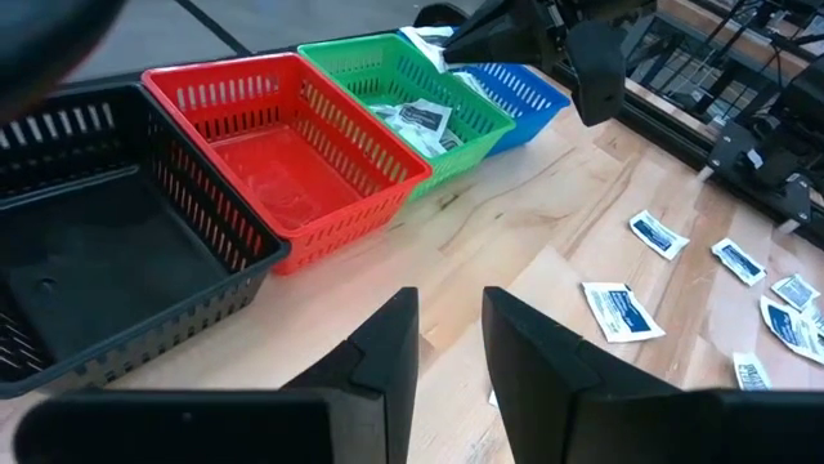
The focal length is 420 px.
Prompt: How much reach is still needed along the approach axis to get level with the black bin @ column 77, row 232 (m)? No need to be exact.
Response: 0.12

Prompt: What forward distance along the tool axis separates the fingertips from the red bin @ column 277, row 155 (m)? No need to be exact.
Response: 0.22

Prompt: Looking at this frame, should the TCP go left to align with the black bin @ column 77, row 232?
Response: yep

Prompt: Horizontal and vertical move so the jaws point at the red bin @ column 277, row 155 (m)? No need to be exact. Count right and down as positive.
Response: (-0.11, -0.01)

